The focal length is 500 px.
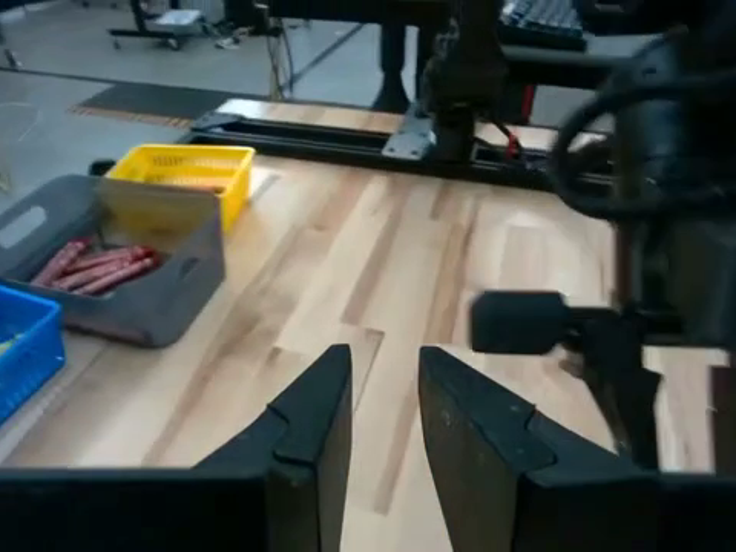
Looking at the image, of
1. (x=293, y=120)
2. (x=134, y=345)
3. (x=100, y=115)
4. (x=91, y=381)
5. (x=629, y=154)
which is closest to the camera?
(x=629, y=154)

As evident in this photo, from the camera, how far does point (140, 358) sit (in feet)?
1.35

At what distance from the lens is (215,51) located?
12.290 feet

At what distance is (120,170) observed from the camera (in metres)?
0.56

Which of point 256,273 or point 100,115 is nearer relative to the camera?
point 256,273

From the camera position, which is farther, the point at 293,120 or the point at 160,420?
the point at 293,120

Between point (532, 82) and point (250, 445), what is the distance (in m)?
0.90

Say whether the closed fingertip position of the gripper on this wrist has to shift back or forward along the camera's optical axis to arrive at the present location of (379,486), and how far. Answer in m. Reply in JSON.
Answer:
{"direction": "forward", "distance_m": 0.218}

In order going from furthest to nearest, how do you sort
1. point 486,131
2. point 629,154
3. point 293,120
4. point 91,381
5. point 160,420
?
point 293,120
point 486,131
point 91,381
point 160,420
point 629,154

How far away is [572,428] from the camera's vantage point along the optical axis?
1.190ft

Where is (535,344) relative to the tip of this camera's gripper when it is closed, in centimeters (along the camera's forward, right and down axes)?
(10.0, 6.5, 0.8)

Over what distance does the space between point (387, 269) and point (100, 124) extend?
9.460 ft

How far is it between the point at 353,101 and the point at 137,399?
2.74m

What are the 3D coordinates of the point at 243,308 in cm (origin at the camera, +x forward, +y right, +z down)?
(45.8, -11.7, 3.1)

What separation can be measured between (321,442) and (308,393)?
0.052 feet

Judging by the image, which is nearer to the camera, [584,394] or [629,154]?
[629,154]

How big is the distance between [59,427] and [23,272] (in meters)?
0.18

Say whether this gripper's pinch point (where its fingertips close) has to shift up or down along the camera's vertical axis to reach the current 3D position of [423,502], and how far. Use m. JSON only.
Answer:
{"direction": "down", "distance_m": 0.126}

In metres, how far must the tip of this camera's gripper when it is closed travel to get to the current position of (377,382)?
0.29

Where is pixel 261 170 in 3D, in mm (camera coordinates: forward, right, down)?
(658, -143, -140)

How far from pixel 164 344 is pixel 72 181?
0.22 metres

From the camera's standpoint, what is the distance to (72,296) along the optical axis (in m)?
0.39

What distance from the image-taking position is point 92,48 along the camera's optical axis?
386.9 centimetres

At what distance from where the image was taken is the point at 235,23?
12.754 ft

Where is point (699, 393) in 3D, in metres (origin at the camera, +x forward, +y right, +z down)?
(0.387, 0.251, 0.089)

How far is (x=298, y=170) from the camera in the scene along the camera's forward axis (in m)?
0.66

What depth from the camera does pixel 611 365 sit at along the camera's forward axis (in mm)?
203
